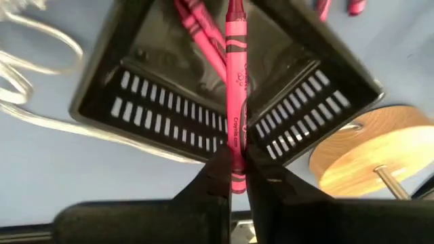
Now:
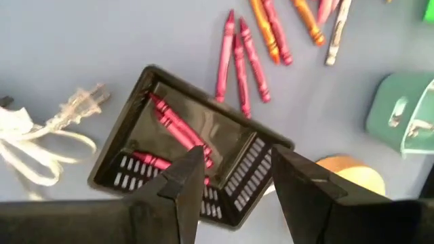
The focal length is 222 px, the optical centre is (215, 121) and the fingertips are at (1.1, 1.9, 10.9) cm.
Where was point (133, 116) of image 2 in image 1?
[142, 7]
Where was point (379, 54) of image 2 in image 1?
out of view
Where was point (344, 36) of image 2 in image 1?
out of view
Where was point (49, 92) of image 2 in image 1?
out of view
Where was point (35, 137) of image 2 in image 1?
out of view
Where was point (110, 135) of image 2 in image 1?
[101, 35]
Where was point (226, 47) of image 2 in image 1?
out of view
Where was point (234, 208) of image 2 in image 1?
[265, 152]
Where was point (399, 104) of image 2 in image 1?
out of view
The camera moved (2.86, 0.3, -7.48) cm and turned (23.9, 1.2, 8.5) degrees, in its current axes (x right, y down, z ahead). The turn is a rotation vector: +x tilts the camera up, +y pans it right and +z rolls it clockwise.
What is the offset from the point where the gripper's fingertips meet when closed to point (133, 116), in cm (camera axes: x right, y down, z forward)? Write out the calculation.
Same point in image 1: (142, 7)
Lens distortion: small
With the camera's turn undone = (142, 7) rotated by (-23.9, -1.2, -8.5) degrees = (136, 118)
Parallax in x = 136 - 133 = 3 px, too small to triangulate
Estimated depth ≈ 20.6 cm
Right of the camera = (x - centre x) × depth / focal length = (133 - 215) × 20.6 / 222 = -7.6 cm
Down from the camera = (y - centre y) × depth / focal length = (116 - 121) × 20.6 / 222 = -0.5 cm
Offset = (right, down, depth) - fingertips = (-7.6, -0.5, 20.6) - (1.1, 1.9, 10.9) = (-8.7, -2.4, 9.7) cm
Would closing now pinch that exact spot? no
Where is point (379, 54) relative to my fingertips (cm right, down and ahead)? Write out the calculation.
Same point in image 1: out of view, so can't triangulate
Estimated depth ≈ 26.8 cm
Right of the camera ≈ 20.1 cm
Down from the camera ≈ -8.2 cm
Offset = (right, down, depth) - fingertips = (20.1, -8.2, 26.8) - (1.1, 1.9, 10.9) = (19.0, -10.1, 15.9) cm
Would closing now pinch that exact spot? no
